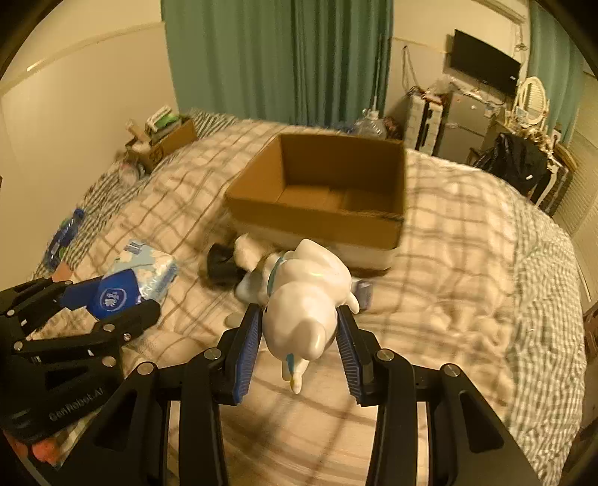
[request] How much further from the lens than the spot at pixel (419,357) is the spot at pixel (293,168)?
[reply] 21.7 centimetres.
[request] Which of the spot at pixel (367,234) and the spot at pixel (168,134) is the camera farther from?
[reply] The spot at pixel (168,134).
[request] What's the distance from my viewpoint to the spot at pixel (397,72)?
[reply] 150.6 centimetres.
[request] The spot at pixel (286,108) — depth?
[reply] 192.1 centimetres.
